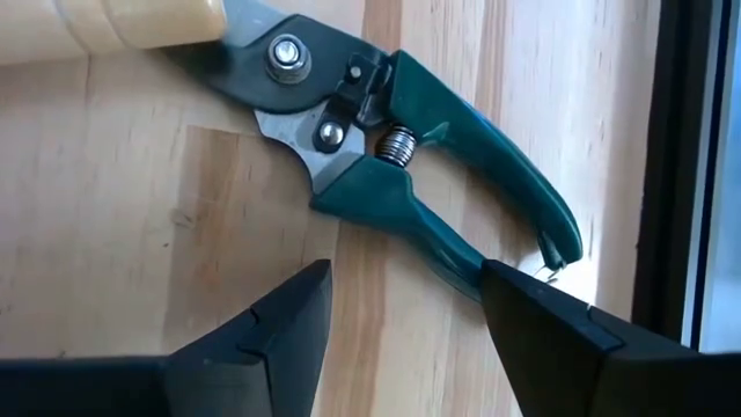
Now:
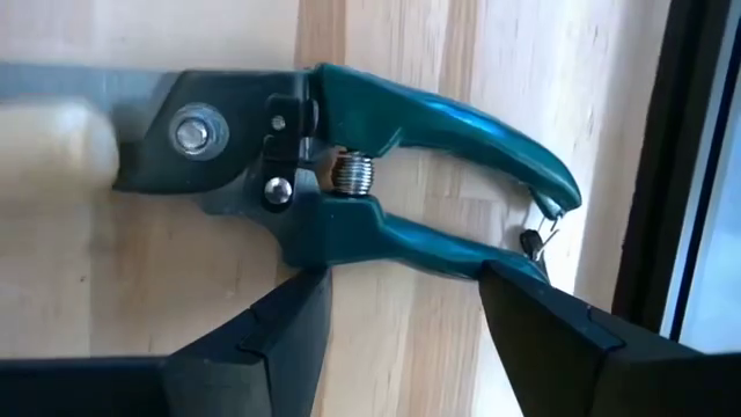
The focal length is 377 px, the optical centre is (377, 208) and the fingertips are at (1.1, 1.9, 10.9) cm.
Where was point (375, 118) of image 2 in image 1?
[428, 105]
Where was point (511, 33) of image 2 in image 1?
[532, 56]
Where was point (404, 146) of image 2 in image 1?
[445, 147]
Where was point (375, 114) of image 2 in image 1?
[429, 101]
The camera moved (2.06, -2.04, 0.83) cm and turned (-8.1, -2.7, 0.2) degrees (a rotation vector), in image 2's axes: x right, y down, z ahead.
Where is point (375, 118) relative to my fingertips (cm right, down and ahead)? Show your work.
In image 1: (428, 105)
Lens distortion: small
With the camera's turn undone = (428, 105) rotated by (8.1, 2.7, -0.2) degrees = (449, 44)
Shift in x = 449 - 375 = 74 px
Pixels from centre = 449 - 377 = 72 px
Depth = (focal length · move right - pixels from centre · move ahead) / shift = (377 · 2.06 - 72 · 0.83) / 74 = (776.62 - 59.76) / 74 = 716.86 / 74 = 9.7 cm
Right of the camera = (x - centre x) · depth / focal length = (375 - 377) · 9.7 / 377 = -0.1 cm
Down from the camera = (y - centre y) · depth / focal length = (118 - 208) · 9.7 / 377 = -2.3 cm
Offset = (right, down, depth) - fingertips = (-0.1, -2.3, 9.7) - (1.1, 1.9, 10.9) = (-1.2, -4.2, -1.2) cm
If I closed now, would that point be between the fingertips? no
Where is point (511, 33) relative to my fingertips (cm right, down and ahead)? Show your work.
In image 1: (532, 56)
Lens distortion: small
With the camera's turn undone = (532, 56) rotated by (8.1, 2.7, -0.2) degrees = (565, -15)
Shift in x = 565 - 511 = 54 px
Pixels from centre = 565 - 377 = 188 px
Depth = (focal length · move right - pixels from centre · move ahead) / shift = (377 · 2.06 - 188 · 0.83) / 54 = (776.62 - 156.04) / 54 = 620.58 / 54 = 11.5 cm
Right of the camera = (x - centre x) · depth / focal length = (511 - 377) · 11.5 / 377 = 4.1 cm
Down from the camera = (y - centre y) · depth / focal length = (33 - 208) · 11.5 / 377 = -5.3 cm
Offset = (right, down, depth) - fingertips = (4.1, -5.3, 11.5) - (1.1, 1.9, 10.9) = (3.0, -7.2, 0.6) cm
If I closed now, would that point be between the fingertips? no
